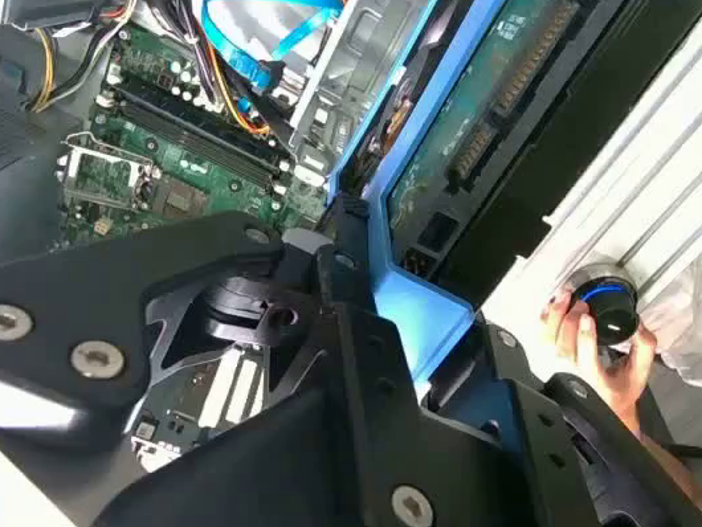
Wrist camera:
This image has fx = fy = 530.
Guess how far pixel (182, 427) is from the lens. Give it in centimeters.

Its depth is about 44.7 cm.

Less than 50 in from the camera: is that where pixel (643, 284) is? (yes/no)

Yes.

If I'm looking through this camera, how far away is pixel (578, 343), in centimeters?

I'd say 46.2 cm.

